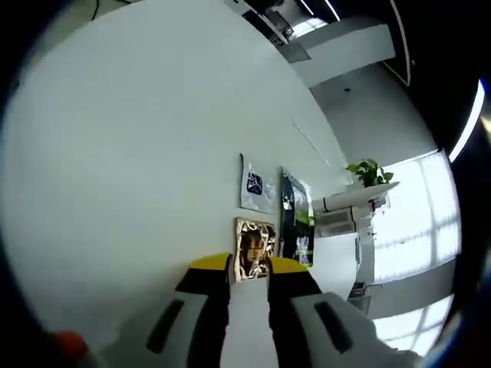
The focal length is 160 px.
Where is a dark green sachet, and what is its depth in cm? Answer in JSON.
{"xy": [296, 218], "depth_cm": 23.3}
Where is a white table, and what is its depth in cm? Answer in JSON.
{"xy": [123, 153], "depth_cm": 8.5}
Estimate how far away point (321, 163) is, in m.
0.473
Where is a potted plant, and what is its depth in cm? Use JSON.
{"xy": [367, 170], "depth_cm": 87.9}
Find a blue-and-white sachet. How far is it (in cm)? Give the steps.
Pixel: (254, 184)
Opposite edges: (259, 211), (260, 162)
Size in the image = √((260 - 259)² + (211 - 162)²) = 49 px
True size ≈ 6.1 cm
Depth = focal length × true size / size in the image = 160 × 6.1 / 49 = 19.9 cm
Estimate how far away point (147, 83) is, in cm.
10.4
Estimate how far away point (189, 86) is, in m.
0.141
